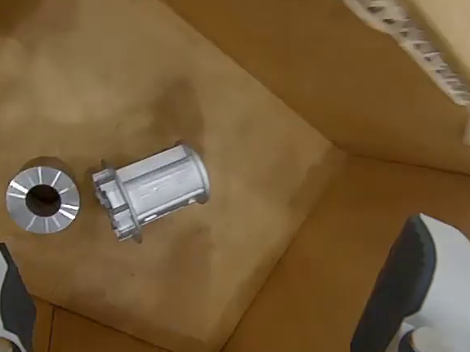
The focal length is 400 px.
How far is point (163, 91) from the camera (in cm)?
27.7
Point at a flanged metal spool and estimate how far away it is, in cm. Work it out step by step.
Position in the image: (41, 194)
Edges: (20, 171), (68, 226)
Size in the image = sqrt((68 - 20)^2 + (226 - 171)^2) = 73 px
Real size ≈ 4.0 cm
Distance = focal length * real size / size in the image = 400 * 4.0 / 73 = 21.9 cm
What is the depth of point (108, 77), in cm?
26.4
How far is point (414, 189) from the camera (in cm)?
26.1
